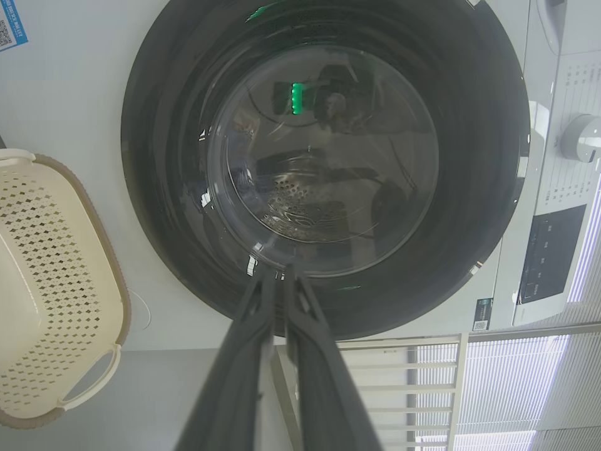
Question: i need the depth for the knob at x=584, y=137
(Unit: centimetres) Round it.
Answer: About 40 centimetres.

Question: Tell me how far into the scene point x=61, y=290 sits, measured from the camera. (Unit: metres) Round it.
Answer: It's about 0.45 metres away.

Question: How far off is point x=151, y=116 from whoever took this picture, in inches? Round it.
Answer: I'd say 14 inches.

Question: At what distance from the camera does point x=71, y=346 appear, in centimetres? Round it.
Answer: Maybe 42 centimetres.

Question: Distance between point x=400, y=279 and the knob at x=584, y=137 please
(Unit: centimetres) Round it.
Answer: Straight line: 30 centimetres.

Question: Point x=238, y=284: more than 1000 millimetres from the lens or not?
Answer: Nope.

